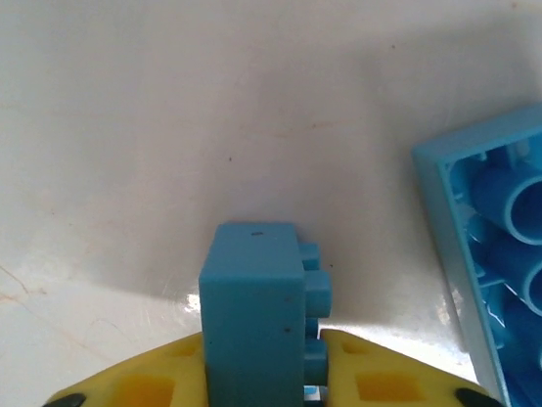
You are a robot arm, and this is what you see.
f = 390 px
Q1. Say the depth of the blue brick located at 252,317.
A: 3 centimetres
B: 15 centimetres
C: 31 centimetres
D: 7 centimetres
A1. D

Q2. please estimate depth for pixel 474,220
A: 16 centimetres
B: 9 centimetres
A2. B

Q3. I'm checking: pixel 102,14 further than 15 centimetres from the camera?
A: Yes
B: No
A3. B

Q4. closer to camera: pixel 181,74 or pixel 73,382?
A: pixel 73,382
B: pixel 181,74
A4. B

Q5. distance camera pixel 334,82
A: 6 centimetres
B: 9 centimetres
A5. B

Q6. Say the depth of pixel 42,221.
A: 10 centimetres
B: 15 centimetres
C: 29 centimetres
D: 21 centimetres
A6. A

Q7. What's the camera's distance to pixel 61,171?
A: 10 centimetres
B: 5 centimetres
C: 2 centimetres
D: 1 centimetre
A7. A

